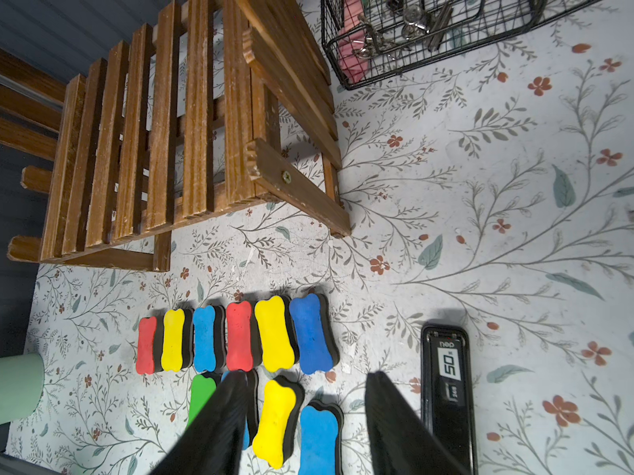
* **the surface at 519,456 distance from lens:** 21.1 centimeters.
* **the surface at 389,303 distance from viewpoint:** 26.8 centimeters.
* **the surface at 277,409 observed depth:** 27.4 centimeters.
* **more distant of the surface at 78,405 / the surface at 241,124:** The surface at 78,405.
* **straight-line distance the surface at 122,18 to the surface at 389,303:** 67.5 centimeters.
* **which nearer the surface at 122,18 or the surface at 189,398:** The surface at 189,398.
